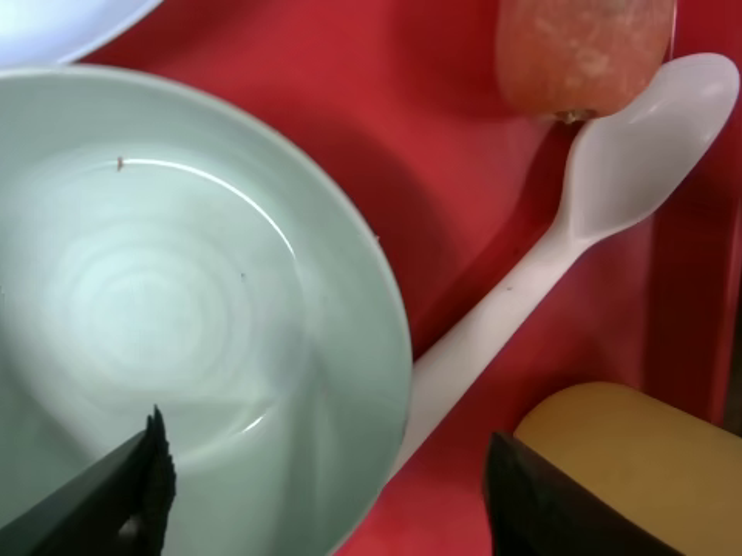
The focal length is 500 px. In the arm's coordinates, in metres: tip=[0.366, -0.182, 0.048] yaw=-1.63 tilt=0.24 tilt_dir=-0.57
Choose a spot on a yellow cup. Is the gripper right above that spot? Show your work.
Yellow cup: at (676, 464)
Where the gripper would land: (303, 356)
Gap right in the image ~ 0.082 m
Gap up in the image ~ -0.012 m
Image right, in the arm's axes = (cos(yaw), sin(yaw)) = (cos(-1.63), sin(-1.63)) = (-0.059, -0.998)
Image up, in the arm's axes = (-sin(yaw), cos(yaw)) = (0.998, -0.059)
Move = gap right * image right + gap up * image up = 0.082 * (-0.059, -0.998) + (-0.012) * (0.998, -0.059) = (-0.017, -0.081) m
Goal = tip + move = (0.366, -0.182) + (-0.017, -0.081) = (0.349, -0.263) m
Distance to move = sqrt((-0.017)**2 + (-0.081)**2) = 0.083 m
Lined up (within 0.02 m)? 0.083 >= 0.02, so no
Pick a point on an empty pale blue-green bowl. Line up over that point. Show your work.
Empty pale blue-green bowl: at (112, 309)
Where the gripper would land: (303, 356)
Gap right in the image ~ -0.053 m
Gap up in the image ~ 0.014 m
Image right, in the arm's axes = (cos(yaw), sin(yaw)) = (cos(-1.63), sin(-1.63)) = (-0.059, -0.998)
Image up, in the arm's axes = (-sin(yaw), cos(yaw)) = (0.998, -0.059)
Move = gap right * image right + gap up * image up = -0.053 * (-0.059, -0.998) + 0.014 * (0.998, -0.059) = (0.017, 0.052) m
Goal = tip + move = (0.366, -0.182) + (0.017, 0.052) = (0.383, -0.130) m
Distance to move = sqrt(0.017**2 + 0.052**2) = 0.055 m
Lined up already (within 0.02 m)? 0.055 >= 0.02, so no
